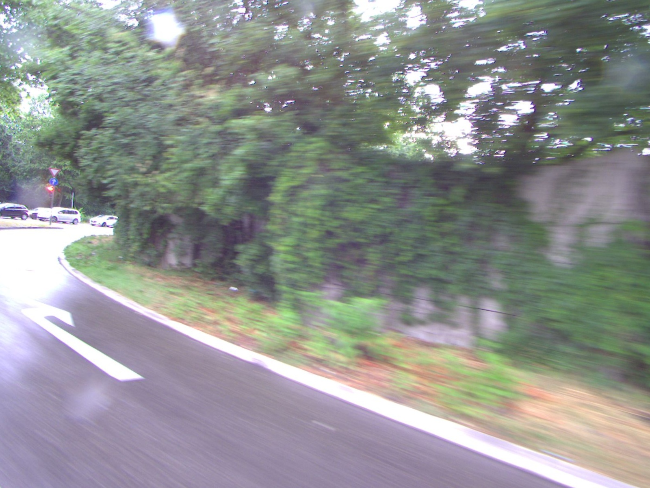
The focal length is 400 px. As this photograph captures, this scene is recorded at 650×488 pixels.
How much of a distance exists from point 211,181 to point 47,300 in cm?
412

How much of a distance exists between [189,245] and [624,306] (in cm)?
1046

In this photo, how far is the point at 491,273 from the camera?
725 cm

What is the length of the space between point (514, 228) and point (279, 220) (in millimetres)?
4206

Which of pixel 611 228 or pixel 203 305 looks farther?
pixel 203 305

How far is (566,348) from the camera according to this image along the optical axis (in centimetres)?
564

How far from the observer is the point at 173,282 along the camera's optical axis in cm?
1120

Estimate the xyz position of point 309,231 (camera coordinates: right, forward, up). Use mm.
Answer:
(-268, 6988, 214)

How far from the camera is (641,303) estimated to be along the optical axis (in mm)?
5246

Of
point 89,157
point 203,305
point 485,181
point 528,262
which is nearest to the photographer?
point 528,262

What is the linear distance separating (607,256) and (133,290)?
29.9ft

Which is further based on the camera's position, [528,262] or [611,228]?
[528,262]

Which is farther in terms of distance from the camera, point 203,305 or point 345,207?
point 203,305

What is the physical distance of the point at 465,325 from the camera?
7441 millimetres

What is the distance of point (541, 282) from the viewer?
19.3 ft

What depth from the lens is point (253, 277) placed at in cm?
859

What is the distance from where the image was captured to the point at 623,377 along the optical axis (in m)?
5.45

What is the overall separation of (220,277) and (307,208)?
6606 millimetres

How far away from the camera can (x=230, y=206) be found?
7.92 m

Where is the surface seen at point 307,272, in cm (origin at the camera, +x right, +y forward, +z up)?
(-31, 710, -49)

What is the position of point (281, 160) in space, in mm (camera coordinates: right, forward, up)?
(-779, 7170, 1434)

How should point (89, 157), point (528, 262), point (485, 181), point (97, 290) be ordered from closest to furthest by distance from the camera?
point (528, 262)
point (485, 181)
point (97, 290)
point (89, 157)

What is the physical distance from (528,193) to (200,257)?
11378 mm
